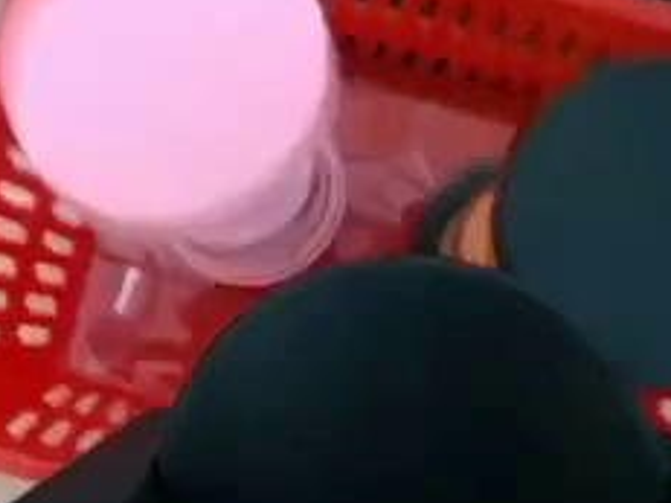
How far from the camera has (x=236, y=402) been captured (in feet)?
0.284

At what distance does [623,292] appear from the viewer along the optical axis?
4.87 inches

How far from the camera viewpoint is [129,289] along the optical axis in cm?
21.7

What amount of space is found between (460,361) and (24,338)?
0.144 m

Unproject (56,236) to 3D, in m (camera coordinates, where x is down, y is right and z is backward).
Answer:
(-0.003, -0.060, -0.200)

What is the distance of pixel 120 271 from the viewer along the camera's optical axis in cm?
21.7

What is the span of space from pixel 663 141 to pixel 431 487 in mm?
64

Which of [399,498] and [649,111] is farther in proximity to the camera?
[649,111]

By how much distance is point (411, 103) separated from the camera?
0.225m

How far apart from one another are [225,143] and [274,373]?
0.125ft

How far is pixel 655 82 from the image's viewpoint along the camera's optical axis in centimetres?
12.7

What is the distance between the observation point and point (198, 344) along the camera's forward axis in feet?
0.712

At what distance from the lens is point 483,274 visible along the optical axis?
0.290 ft

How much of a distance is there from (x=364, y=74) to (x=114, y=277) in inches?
2.95

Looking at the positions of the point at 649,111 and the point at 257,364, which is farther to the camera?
the point at 649,111

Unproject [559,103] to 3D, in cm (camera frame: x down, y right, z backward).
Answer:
(-1.9, 2.9, -12.6)

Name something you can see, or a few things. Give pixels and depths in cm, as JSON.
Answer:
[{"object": "black-topped cylinder", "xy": [402, 498], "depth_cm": 8.5}]
